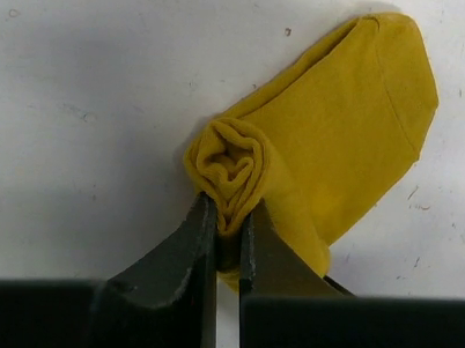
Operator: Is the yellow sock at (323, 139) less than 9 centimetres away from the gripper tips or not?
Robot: yep
